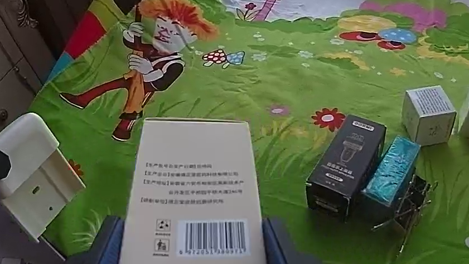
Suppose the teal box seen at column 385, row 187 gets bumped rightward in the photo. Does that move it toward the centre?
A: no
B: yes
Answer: A
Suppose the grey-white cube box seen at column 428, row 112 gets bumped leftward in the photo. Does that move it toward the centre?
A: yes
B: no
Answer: A
